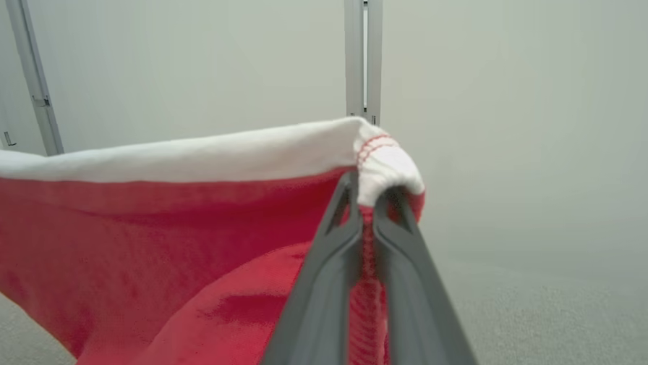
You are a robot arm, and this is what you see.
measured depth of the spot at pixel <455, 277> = 46.8 cm
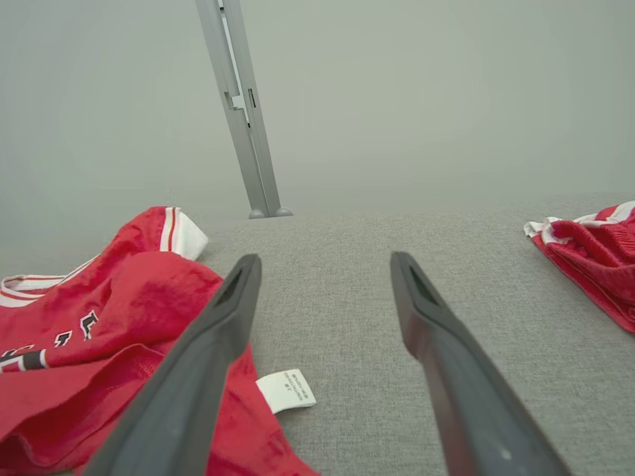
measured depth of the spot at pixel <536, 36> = 55.4 cm
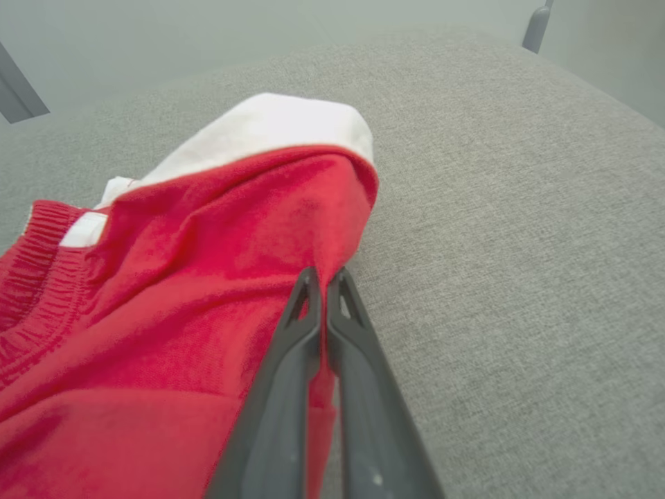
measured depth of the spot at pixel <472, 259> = 16.4 cm
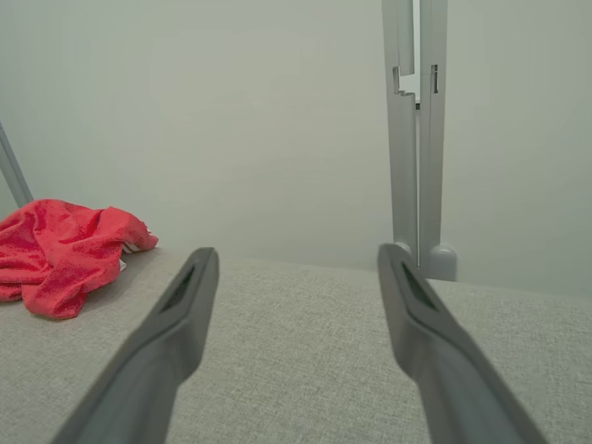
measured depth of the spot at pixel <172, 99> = 72.5 cm
